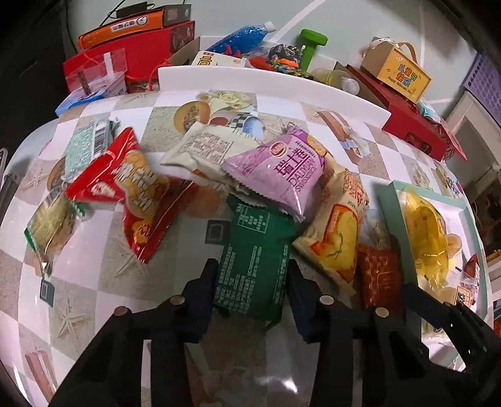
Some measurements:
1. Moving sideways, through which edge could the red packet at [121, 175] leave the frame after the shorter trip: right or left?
left
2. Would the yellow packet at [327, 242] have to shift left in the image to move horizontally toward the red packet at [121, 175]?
yes
